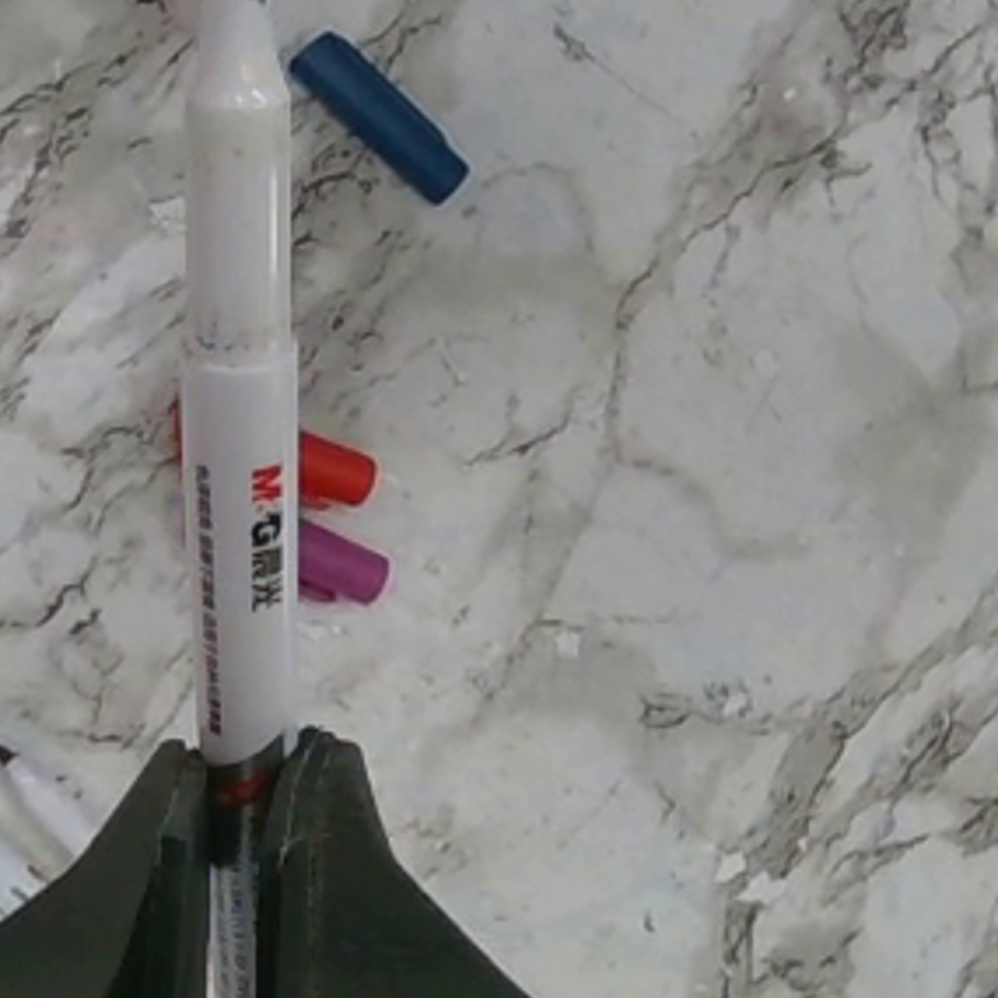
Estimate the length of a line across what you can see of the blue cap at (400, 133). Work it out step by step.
Real size ≈ 4.1 cm
Edges: (306, 47), (458, 187)
Size in pixels = √((458 − 306)² + (187 − 47)²) = 207 px
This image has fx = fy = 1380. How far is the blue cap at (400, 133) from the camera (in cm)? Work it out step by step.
Distance from the camera = focal length × real size / size in pixels = 1380 × 4.1 / 207 = 27.3 cm
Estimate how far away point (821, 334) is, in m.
0.323
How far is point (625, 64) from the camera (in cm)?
30.5
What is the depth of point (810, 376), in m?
0.322
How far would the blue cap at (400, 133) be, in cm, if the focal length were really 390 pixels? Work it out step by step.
Distance from the camera = focal length × real size / size in pixels = 390 × 4.1 / 207 = 7.7 cm
